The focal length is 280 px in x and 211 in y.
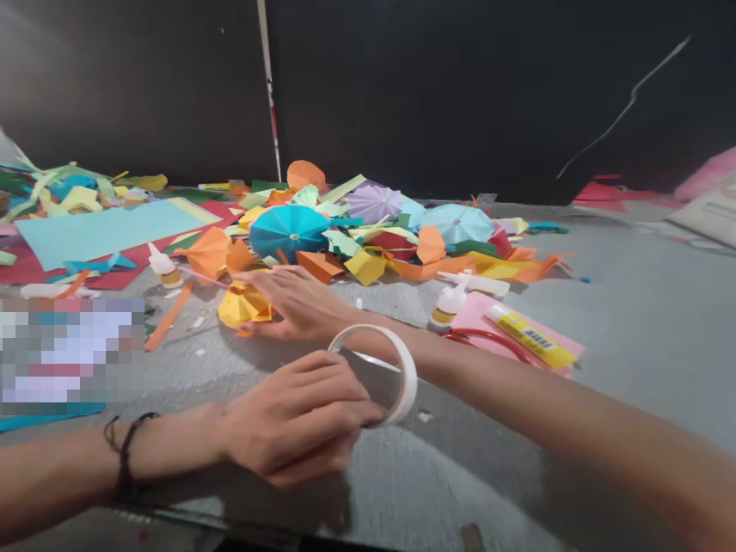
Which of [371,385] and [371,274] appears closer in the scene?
[371,385]

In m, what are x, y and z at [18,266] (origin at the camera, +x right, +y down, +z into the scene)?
(-0.609, -0.018, 0.384)

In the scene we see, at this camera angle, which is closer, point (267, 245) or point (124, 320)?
point (124, 320)

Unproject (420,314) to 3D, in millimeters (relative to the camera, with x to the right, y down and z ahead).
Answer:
(71, 71, 425)

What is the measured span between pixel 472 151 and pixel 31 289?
75.02 inches

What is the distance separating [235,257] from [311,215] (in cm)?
15.4

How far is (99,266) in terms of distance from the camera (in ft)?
1.320

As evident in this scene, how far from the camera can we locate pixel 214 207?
0.625 metres

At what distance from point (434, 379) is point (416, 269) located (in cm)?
24.2

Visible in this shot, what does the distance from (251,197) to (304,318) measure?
0.507 meters

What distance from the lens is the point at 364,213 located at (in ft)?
1.805

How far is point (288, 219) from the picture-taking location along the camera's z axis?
0.431 m

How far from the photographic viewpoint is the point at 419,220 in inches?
23.63

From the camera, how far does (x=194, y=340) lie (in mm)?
326

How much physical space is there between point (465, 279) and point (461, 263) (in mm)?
46

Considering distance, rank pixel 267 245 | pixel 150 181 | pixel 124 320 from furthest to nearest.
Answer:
pixel 150 181 > pixel 267 245 > pixel 124 320

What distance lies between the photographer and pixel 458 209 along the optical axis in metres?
0.574

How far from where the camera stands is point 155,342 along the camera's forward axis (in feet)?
1.034

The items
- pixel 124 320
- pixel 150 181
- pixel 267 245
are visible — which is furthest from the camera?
pixel 150 181

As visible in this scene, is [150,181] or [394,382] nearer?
[394,382]

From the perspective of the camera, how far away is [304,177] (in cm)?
66.5

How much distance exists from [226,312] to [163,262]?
13.7cm

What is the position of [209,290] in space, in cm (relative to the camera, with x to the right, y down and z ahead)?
(-24.6, 3.0, 40.1)
